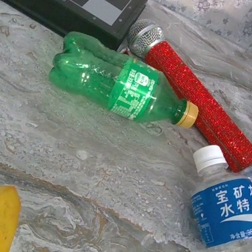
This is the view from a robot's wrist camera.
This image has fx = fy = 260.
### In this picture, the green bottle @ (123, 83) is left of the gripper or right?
left

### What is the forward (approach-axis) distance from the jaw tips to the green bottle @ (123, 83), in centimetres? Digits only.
16.7

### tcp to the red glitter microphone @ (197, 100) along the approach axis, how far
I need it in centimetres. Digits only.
22.2

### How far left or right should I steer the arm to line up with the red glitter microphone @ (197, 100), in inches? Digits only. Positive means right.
+2.3

